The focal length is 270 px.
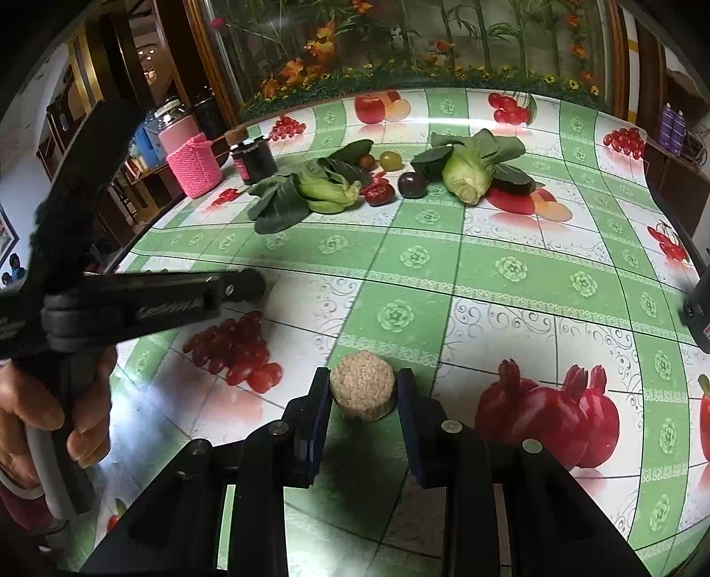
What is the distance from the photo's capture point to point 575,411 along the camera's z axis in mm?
101

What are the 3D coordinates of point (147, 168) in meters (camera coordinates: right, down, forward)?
(-1.443, -0.921, 1.226)

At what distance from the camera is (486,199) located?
0.728ft

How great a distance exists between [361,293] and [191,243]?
24.3 cm

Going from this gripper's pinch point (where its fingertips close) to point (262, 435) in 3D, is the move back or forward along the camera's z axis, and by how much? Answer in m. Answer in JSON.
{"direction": "back", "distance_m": 0.056}

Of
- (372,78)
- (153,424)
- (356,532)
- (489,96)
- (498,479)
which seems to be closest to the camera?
(498,479)

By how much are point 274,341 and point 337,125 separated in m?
0.385

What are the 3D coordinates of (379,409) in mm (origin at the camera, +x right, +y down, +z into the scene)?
(7, 43, 109)

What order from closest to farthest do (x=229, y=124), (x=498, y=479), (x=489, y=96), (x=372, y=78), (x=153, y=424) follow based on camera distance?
1. (x=498, y=479)
2. (x=153, y=424)
3. (x=489, y=96)
4. (x=372, y=78)
5. (x=229, y=124)

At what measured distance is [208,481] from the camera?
5.4cm

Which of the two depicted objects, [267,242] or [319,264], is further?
[267,242]

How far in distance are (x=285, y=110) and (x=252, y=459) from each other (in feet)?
4.416

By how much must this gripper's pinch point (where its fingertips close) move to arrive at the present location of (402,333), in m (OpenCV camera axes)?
(0.021, -0.021, 0.022)

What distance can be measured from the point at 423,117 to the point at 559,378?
37.6 centimetres

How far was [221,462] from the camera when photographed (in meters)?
0.065

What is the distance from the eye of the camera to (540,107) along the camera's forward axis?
0.775ft

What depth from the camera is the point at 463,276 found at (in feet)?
0.553

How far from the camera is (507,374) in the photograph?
0.124 metres

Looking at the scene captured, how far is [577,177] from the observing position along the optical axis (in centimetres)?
23.0

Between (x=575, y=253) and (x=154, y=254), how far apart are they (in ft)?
1.579

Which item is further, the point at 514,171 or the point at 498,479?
the point at 514,171

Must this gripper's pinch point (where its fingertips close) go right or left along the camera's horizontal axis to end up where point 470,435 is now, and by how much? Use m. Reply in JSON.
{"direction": "right", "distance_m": 0.032}

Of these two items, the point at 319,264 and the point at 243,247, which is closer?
the point at 319,264

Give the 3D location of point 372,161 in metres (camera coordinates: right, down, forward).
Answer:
(0.012, -0.166, 0.284)

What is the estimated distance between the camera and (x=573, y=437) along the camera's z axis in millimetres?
93

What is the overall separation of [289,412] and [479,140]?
0.282 m

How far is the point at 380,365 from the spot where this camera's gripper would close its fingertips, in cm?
1.8
